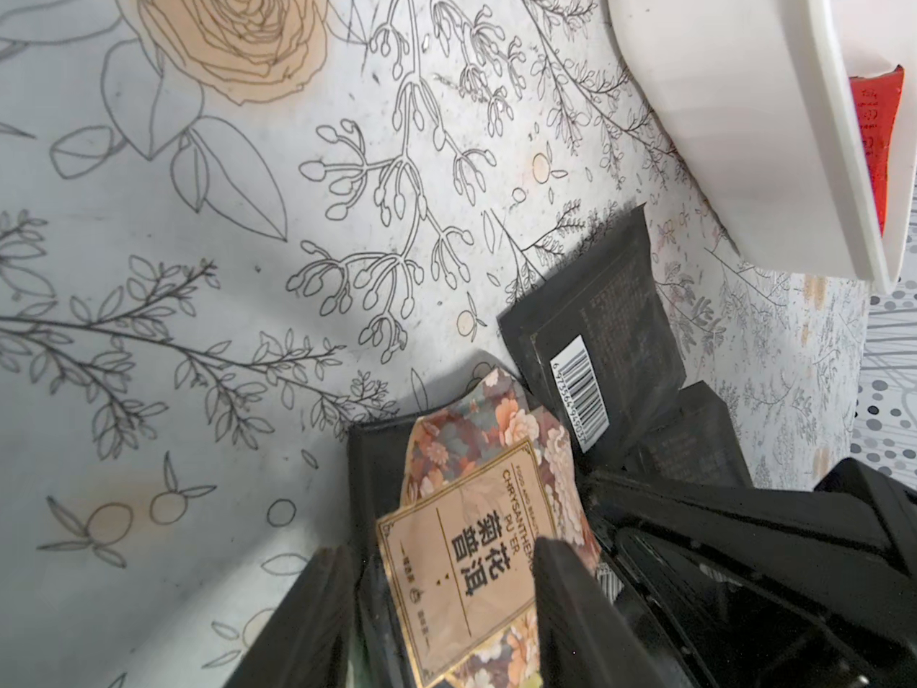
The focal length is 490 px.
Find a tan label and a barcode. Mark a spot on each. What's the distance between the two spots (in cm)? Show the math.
Tan label: pixel (458, 541), depth ≈ 11.9 cm
Barcode: pixel (574, 370), depth ≈ 16.3 cm
Offset across the image ≈ 5.2 cm
Depth offset = 16.3 - 11.9 = 4.4 cm
Straight-line distance = √(offset across the image² + depth offset²) = √(5.2² + 4.4²) = 6.8 cm
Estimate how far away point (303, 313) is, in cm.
10.5
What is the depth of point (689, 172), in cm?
23.0
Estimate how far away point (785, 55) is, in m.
0.142
